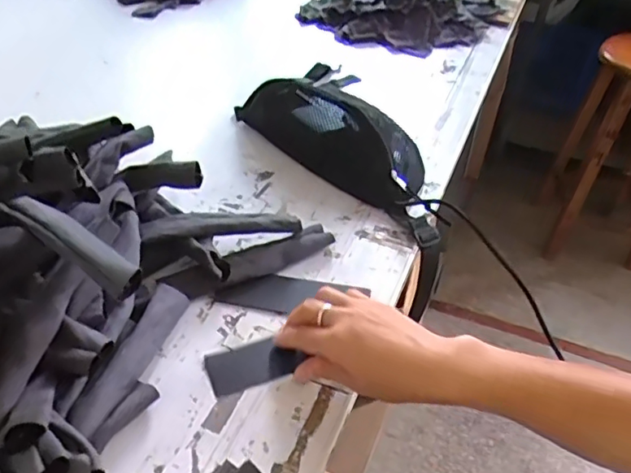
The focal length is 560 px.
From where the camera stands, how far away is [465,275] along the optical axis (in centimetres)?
157.9

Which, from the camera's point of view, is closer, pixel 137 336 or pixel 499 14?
pixel 137 336

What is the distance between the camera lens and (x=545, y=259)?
1874 millimetres

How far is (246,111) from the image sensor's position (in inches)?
31.47

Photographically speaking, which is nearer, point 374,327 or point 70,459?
point 70,459

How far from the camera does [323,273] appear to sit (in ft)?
1.910

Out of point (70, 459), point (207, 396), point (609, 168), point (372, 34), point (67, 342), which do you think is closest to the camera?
point (70, 459)

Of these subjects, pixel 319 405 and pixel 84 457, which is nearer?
pixel 84 457

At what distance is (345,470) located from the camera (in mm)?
1245

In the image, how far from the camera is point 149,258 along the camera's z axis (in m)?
0.550

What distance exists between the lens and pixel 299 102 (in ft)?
2.425

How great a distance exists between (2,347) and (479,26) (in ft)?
3.271

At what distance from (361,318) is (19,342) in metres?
0.254

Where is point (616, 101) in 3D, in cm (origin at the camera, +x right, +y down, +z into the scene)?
(75.9, -33.9, 140.0)

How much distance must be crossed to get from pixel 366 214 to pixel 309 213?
6.8 cm

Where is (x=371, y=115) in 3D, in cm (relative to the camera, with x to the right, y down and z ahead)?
(6.7, -14.6, 67.2)

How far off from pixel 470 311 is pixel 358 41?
90.4 cm

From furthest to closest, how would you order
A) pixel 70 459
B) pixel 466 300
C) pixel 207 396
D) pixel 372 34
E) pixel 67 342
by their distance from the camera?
pixel 466 300
pixel 372 34
pixel 207 396
pixel 67 342
pixel 70 459

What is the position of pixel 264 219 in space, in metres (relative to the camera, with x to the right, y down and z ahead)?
(-0.053, -0.018, 0.579)

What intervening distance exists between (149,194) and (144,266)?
121 mm

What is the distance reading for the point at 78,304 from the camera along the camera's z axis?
45.5 centimetres

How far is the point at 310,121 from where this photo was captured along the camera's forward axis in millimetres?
743

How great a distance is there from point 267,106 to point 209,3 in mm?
535
